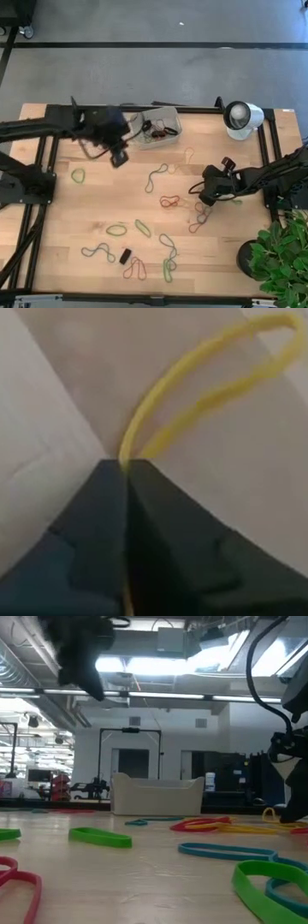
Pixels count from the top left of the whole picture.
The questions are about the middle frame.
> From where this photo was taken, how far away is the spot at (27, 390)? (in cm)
9.4cm
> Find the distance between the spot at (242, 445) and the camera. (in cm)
11.0cm
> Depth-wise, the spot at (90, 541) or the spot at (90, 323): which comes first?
The spot at (90, 541)
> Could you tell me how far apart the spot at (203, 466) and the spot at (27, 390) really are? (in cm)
3.7cm
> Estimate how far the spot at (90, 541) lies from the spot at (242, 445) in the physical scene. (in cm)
4.7cm
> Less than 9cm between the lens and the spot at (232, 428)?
No
